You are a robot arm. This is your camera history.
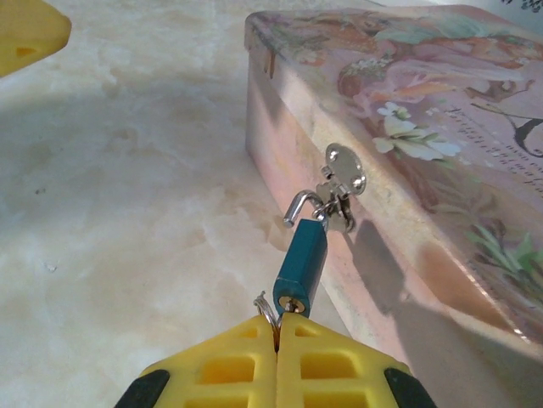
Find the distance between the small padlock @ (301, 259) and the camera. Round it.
10 centimetres.
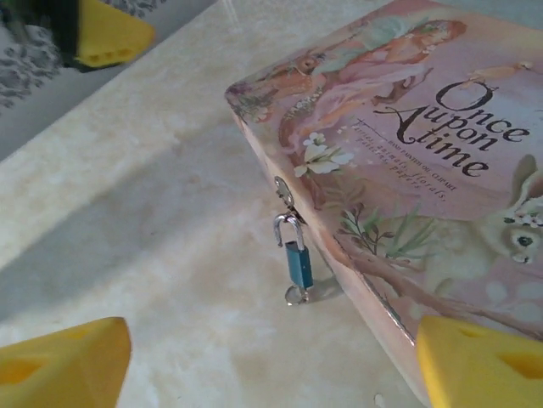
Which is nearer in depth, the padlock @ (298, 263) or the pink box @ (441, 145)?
The pink box.
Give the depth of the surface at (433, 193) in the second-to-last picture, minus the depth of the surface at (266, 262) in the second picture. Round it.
-16 centimetres.
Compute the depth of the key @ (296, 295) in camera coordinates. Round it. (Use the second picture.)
23 centimetres.
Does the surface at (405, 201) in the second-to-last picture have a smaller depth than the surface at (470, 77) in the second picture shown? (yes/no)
Yes.
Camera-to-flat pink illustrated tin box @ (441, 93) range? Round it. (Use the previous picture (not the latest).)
14 centimetres.
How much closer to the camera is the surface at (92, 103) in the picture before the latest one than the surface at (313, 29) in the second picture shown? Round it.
22 centimetres.
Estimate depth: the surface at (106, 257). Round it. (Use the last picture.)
31 centimetres.
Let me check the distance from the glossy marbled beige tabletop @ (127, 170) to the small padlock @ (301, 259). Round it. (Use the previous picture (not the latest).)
16 centimetres.
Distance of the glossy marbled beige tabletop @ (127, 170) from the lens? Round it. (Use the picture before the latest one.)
21 centimetres.
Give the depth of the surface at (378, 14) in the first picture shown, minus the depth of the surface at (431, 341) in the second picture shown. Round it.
11 centimetres.
